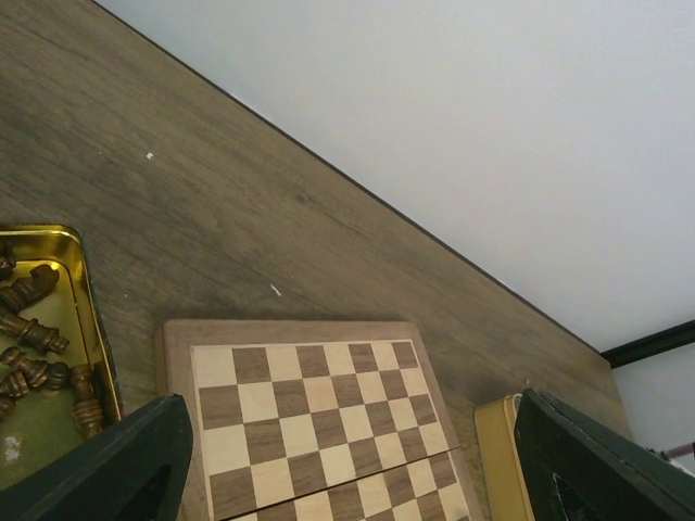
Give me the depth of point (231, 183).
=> 0.470 meters.
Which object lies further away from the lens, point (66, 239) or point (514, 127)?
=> Point (514, 127).
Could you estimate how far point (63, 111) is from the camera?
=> 0.386 meters.
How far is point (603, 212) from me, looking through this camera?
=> 0.648 meters.
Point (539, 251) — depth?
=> 0.721 meters.
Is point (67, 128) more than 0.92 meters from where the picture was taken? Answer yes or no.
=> No.
